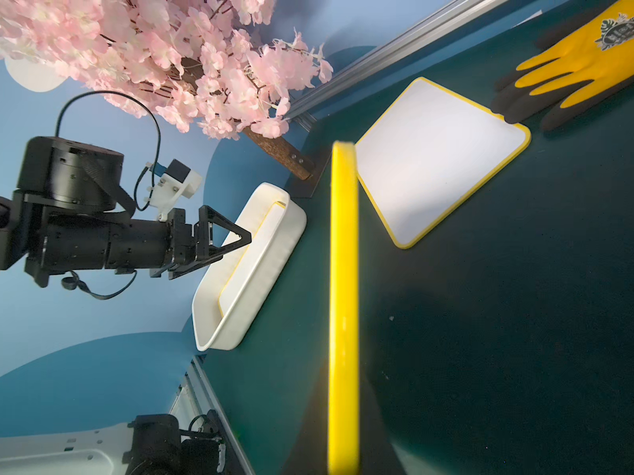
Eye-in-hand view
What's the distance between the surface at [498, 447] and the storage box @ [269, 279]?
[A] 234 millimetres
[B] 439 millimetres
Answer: [B]
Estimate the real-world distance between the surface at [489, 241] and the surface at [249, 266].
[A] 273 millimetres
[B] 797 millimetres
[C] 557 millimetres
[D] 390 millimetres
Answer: [C]
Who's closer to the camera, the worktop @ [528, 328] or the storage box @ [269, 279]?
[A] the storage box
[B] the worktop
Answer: [B]
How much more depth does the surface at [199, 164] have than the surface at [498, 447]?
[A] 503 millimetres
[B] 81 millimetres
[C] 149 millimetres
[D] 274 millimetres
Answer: [A]
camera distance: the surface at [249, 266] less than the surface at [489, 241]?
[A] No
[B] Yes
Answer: [A]
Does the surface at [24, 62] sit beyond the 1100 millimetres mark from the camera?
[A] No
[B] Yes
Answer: [A]
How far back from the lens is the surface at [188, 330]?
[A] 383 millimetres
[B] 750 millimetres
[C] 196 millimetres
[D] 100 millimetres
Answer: [B]
